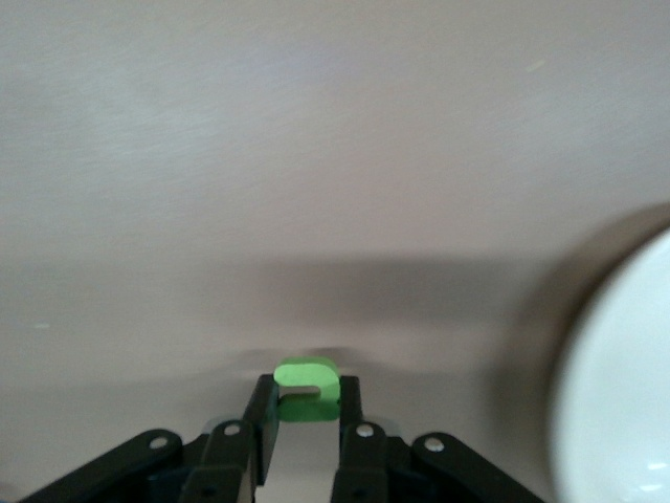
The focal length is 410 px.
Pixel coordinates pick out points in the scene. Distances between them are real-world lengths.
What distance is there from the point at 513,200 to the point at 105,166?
17.7 centimetres

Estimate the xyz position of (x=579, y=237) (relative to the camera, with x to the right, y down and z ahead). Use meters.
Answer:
(0.110, -0.007, 0.183)

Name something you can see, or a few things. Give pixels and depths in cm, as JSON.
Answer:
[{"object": "beige plate", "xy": [619, 418], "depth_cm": 18.9}]

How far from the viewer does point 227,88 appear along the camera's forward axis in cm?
16.8

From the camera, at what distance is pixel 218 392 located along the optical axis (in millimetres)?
182

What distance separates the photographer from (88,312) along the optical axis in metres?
0.175

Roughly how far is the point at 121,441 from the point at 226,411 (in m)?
0.049

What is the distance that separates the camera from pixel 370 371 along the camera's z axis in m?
0.186

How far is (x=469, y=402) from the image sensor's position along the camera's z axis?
19.0 cm

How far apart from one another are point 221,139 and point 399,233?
86mm

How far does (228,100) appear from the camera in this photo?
168mm

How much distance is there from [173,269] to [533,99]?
174 millimetres

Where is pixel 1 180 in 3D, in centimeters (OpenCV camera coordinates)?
(-13.9, -3.0, 16.7)

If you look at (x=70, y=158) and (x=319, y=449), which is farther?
(x=319, y=449)

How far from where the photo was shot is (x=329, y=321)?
0.597ft

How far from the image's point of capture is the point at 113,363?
178 millimetres
